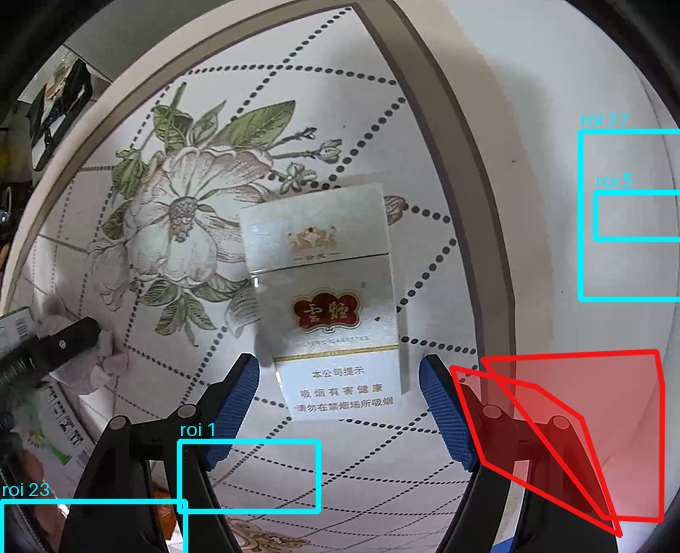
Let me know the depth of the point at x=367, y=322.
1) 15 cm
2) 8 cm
1
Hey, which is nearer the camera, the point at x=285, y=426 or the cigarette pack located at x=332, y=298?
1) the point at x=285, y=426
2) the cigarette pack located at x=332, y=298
2
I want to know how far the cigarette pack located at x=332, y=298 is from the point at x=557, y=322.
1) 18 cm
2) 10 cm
1
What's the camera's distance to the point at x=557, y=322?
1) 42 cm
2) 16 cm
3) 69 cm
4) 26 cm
2
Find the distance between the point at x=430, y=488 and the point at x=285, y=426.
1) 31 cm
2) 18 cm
2
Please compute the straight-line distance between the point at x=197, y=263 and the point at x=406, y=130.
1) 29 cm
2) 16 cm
2
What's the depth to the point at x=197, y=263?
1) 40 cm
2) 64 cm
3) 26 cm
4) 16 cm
4
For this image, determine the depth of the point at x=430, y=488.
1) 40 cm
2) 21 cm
2
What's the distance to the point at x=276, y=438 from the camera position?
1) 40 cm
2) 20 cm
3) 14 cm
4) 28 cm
2
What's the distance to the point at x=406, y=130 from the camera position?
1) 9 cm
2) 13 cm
2
